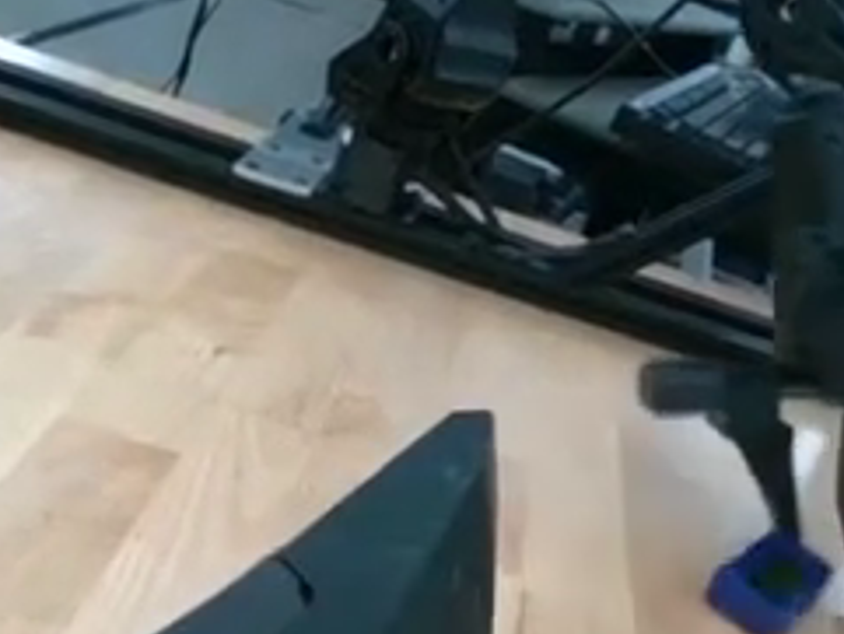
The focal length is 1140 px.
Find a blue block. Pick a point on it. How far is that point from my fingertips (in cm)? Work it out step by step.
Where the fingertips would meet: at (664, 448), depth ~ 11.0 cm
Blue block: at (765, 590), depth ~ 46.9 cm
Forward = object depth - fingertip depth = 46.9 - 11.0 = 35.9 cm
Right of the fingertips ~ 7.5 cm
Down from the fingertips ~ 12.2 cm
Distance = sqrt(forward**2 + right**2 + down**2) = sqrt(35.9**2 + 7.5**2 + 12.2**2) = 38.7 cm
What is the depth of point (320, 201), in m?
0.70
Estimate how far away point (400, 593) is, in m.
0.07
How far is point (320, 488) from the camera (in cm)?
45.1
